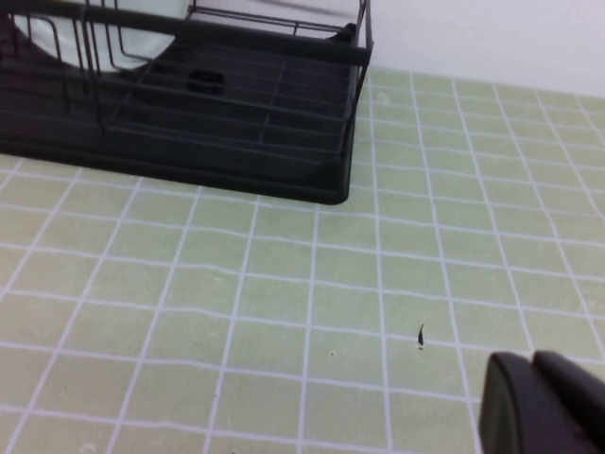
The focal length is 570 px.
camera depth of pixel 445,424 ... 33.7 centimetres
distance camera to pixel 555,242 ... 48.2 centimetres
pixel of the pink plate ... Not visible
